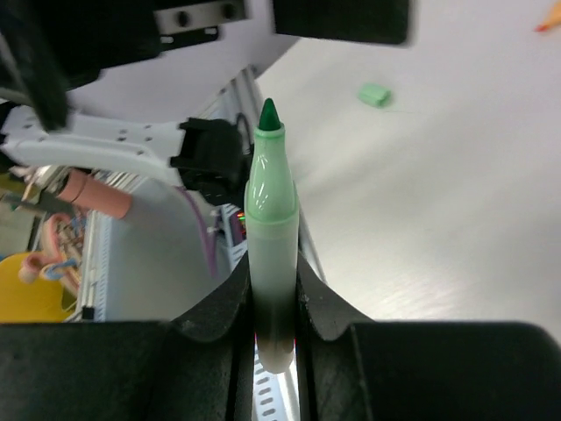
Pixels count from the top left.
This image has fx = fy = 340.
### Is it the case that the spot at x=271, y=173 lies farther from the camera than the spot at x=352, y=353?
yes

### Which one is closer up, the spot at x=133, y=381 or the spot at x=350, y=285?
the spot at x=133, y=381

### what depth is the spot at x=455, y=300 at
around 29.8 centimetres

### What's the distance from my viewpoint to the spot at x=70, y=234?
around 136.0 centimetres

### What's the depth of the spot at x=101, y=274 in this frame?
around 73.0 centimetres

